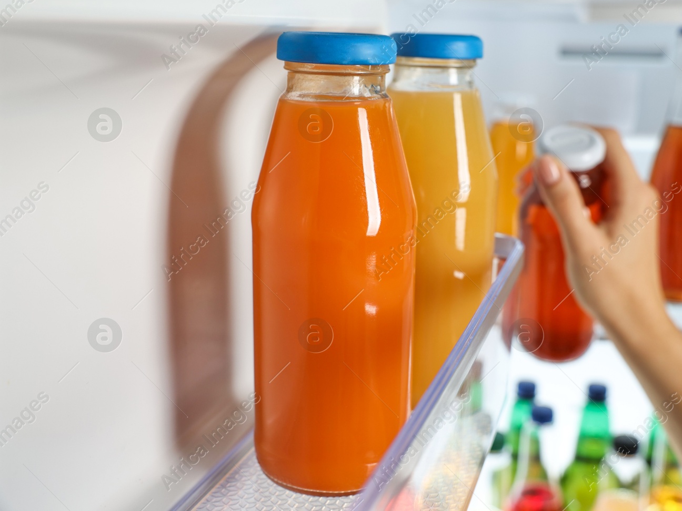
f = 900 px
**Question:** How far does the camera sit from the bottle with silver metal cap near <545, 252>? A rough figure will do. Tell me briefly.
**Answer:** Its depth is about 637 mm.

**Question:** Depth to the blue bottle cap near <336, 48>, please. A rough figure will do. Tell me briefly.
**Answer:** The depth is 329 mm.

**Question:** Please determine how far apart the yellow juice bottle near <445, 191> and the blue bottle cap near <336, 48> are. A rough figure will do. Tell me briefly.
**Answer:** The distance is about 105 mm.

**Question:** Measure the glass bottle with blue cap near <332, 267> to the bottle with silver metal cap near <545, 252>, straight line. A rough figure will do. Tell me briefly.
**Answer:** 318 mm

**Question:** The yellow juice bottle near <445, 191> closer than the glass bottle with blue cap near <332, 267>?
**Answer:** no

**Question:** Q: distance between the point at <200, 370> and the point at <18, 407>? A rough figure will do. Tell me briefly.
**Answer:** Approximately 85 mm.

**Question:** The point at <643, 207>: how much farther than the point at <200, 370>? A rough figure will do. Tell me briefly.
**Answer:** Something like 205 mm.

